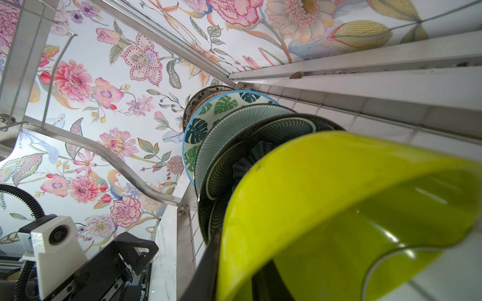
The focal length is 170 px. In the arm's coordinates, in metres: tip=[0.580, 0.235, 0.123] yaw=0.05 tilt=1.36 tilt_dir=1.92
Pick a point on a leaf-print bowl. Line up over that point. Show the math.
Leaf-print bowl: at (221, 104)
Spot straight below the gripper: (326, 261)
Offset right in the picture ≈ -0.002 m
Offset up in the picture ≈ 0.109 m
Picture right, in the arm's axes = (cos(yaw), sin(yaw)) = (cos(0.05), sin(0.05)) = (0.999, 0.050)
Picture up, in the arm's axes = (-sin(yaw), cos(yaw)) = (-0.050, 0.999)
Move = offset right × picture right + offset up × picture up = -0.002 × (0.999, 0.050) + 0.109 × (-0.050, 0.999) = (-0.007, 0.109) m
Goal = tip + move = (0.580, 0.235) + (-0.007, 0.109) = (0.573, 0.344) m
Length of the move = √((-0.007)² + 0.109²) = 0.109 m
Lined up before the move (within 0.02 m)? 0.109 ≥ 0.02, so no
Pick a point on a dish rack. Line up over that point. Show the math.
Dish rack: at (402, 93)
Spot straight below the gripper: (326, 261)
Offset right in the picture ≈ 0.104 m
Offset up in the picture ≈ 0.103 m
Picture right, in the arm's axes = (cos(yaw), sin(yaw)) = (cos(0.05), sin(0.05)) = (0.999, 0.050)
Picture up, in the arm's axes = (-sin(yaw), cos(yaw)) = (-0.050, 0.999)
Move = offset right × picture right + offset up × picture up = 0.104 × (0.999, 0.050) + 0.103 × (-0.050, 0.999) = (0.099, 0.108) m
Goal = tip + move = (0.580, 0.235) + (0.099, 0.108) = (0.679, 0.343) m
Length of the move = √(0.099² + 0.108²) = 0.147 m
Lined up before the move (within 0.02 m)? 0.147 ≥ 0.02, so no
